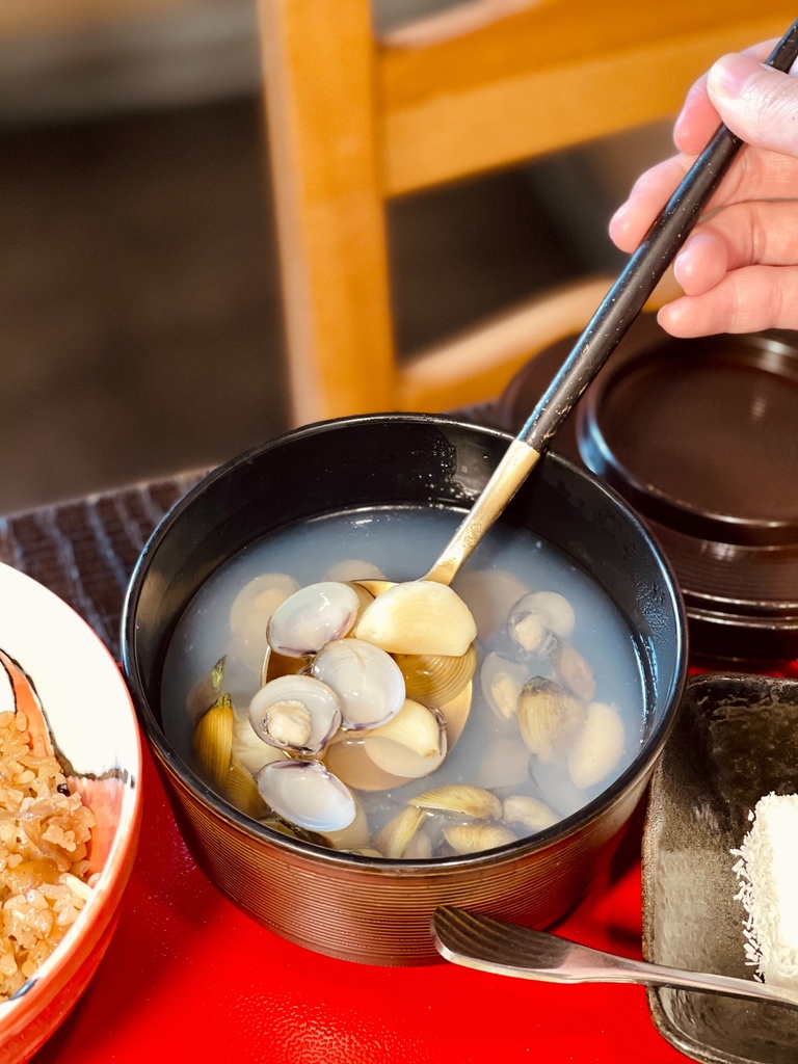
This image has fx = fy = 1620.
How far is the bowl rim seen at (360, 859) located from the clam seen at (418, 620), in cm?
Around 8.3 cm
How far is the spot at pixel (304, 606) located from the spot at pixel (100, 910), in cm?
Around 10.1 cm
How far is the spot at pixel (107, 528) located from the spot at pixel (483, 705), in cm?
Around 16.9 cm
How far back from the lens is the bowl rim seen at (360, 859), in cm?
Around 34.2 cm
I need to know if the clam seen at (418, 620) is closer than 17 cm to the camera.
No
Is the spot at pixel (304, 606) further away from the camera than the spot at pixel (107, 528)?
No
